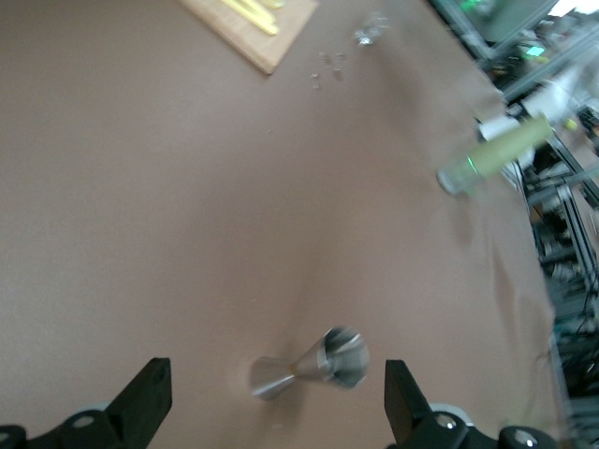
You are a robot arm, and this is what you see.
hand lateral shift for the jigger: Right by 3.8 cm.
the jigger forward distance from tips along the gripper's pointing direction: 13.3 cm.
